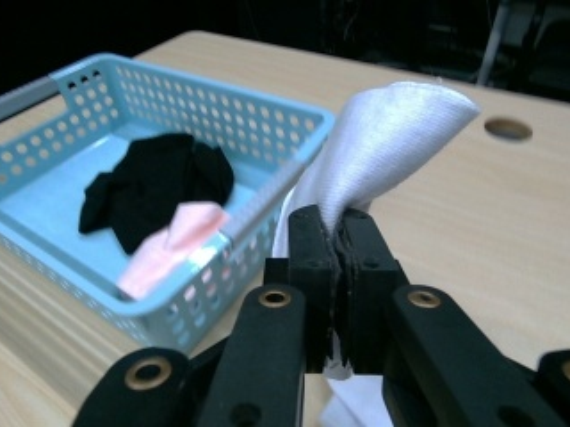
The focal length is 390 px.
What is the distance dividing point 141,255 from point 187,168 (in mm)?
98

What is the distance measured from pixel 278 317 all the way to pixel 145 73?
0.40m

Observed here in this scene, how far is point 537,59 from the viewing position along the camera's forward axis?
979 mm

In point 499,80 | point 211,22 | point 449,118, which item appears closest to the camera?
point 449,118

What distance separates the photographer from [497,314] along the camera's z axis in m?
0.26

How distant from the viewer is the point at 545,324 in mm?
255

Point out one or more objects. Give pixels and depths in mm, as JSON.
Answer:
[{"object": "black cloth", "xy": [157, 182], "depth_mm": 351}, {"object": "pink cloth", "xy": [170, 244], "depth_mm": 298}, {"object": "white cloth", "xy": [380, 148], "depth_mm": 93}, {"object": "light blue basket", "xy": [24, 95], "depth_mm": 368}]

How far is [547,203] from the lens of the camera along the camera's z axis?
1.094 feet

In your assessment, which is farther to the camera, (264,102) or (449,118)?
(264,102)

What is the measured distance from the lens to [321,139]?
27.9 cm

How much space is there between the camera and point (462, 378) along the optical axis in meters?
0.05

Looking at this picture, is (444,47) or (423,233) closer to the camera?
(423,233)

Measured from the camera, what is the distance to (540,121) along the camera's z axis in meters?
0.42

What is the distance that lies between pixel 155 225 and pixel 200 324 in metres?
0.10

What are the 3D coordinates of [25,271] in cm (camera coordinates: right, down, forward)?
(-21.0, 4.7, 31.7)

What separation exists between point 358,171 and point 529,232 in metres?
0.28

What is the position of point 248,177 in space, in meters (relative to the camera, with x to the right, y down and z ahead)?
(-0.036, -0.036, 0.380)

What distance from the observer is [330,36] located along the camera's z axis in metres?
1.87
